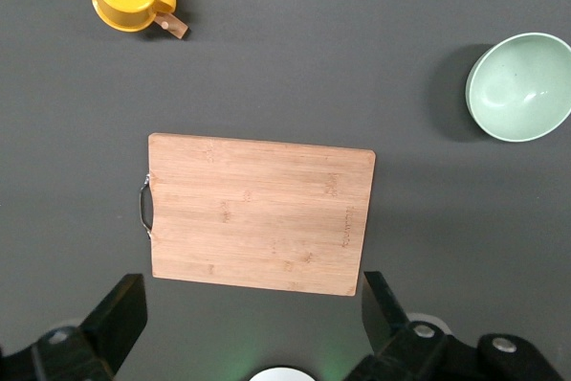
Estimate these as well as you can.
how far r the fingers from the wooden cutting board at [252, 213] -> Approx. 0.399 m.
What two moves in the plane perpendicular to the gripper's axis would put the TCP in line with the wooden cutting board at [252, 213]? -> 0.029 m left, 0.060 m down.
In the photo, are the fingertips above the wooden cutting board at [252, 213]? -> No.
